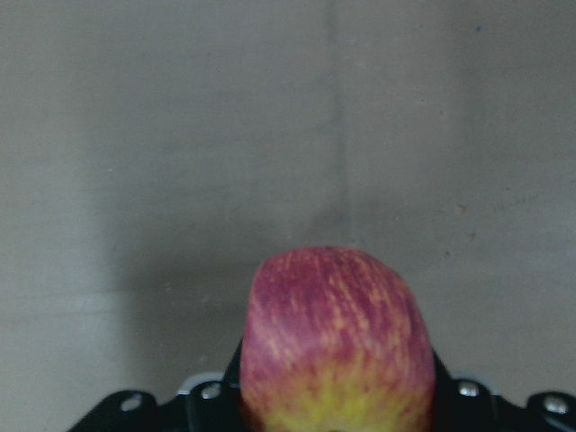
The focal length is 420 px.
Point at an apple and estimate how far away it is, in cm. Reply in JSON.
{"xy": [337, 357], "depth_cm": 10.6}
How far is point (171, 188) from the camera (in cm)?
18.8
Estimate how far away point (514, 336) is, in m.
0.19
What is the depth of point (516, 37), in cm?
17.8
